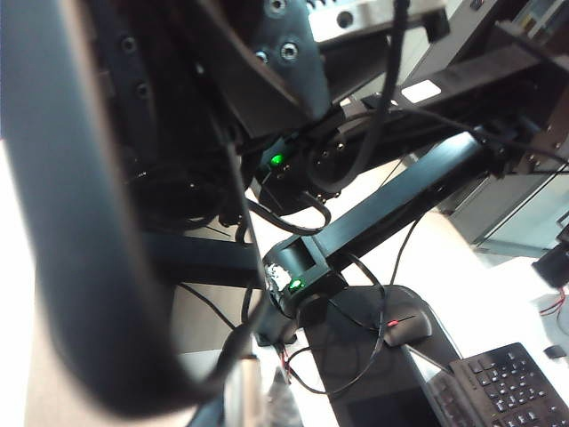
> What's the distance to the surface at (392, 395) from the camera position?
51.9 centimeters
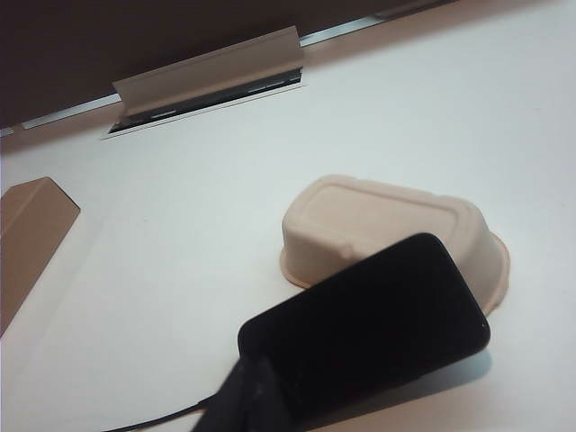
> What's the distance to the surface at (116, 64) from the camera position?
78.9 centimeters
